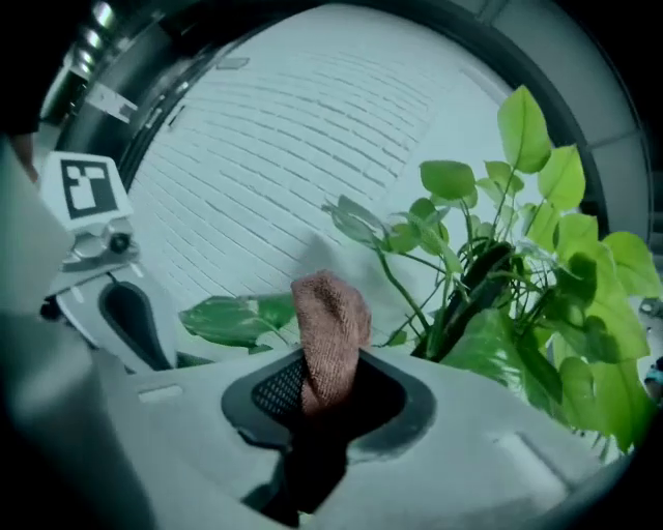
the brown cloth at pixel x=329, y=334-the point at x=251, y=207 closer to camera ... the brown cloth at pixel x=329, y=334
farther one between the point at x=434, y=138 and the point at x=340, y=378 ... the point at x=434, y=138
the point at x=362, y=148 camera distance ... 48.2 cm
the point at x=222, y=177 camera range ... 48.9 cm
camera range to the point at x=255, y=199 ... 50.1 cm
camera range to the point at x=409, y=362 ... 7.2 cm
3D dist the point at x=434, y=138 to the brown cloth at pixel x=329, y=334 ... 79.0 cm
